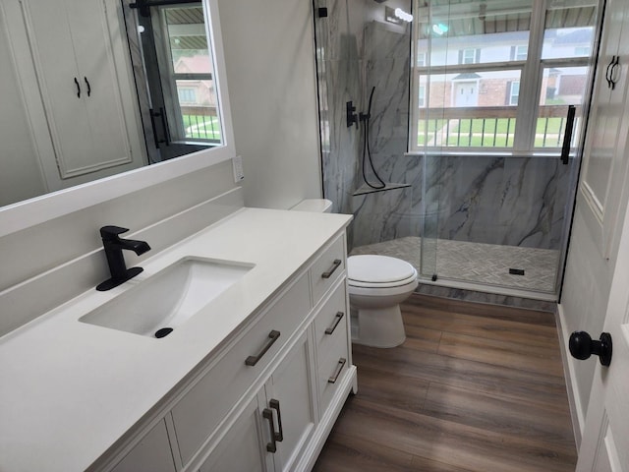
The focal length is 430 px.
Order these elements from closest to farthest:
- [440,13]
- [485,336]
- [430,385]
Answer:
[430,385] < [485,336] < [440,13]

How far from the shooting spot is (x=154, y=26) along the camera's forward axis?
1.54 metres

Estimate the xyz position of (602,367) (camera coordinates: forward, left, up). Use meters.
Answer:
(0.85, -0.57, -0.26)

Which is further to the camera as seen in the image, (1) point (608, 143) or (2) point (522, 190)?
(2) point (522, 190)

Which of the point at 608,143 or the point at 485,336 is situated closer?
the point at 608,143

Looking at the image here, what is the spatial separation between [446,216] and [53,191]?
3.00 metres

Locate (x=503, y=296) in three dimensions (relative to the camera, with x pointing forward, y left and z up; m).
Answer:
(2.90, -1.27, -0.41)

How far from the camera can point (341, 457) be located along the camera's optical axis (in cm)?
177

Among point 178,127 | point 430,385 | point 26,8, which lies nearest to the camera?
point 26,8

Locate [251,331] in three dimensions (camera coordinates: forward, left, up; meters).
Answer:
(1.15, 0.17, -0.25)

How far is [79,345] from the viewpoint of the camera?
3.29 feet

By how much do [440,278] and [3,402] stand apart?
2.78 meters

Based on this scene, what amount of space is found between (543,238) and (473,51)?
5.23 feet

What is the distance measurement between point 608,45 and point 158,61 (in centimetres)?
199

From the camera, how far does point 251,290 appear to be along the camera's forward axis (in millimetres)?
1218

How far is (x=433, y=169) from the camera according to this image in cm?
332

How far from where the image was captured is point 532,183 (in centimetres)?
348

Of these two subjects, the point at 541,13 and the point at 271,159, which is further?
the point at 541,13

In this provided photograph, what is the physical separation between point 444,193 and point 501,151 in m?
0.60

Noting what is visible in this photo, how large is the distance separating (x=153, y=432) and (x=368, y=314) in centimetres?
175

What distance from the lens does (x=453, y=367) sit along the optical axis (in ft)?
7.50

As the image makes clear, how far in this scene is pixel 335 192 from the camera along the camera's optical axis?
315 centimetres

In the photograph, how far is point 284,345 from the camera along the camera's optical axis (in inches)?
53.2
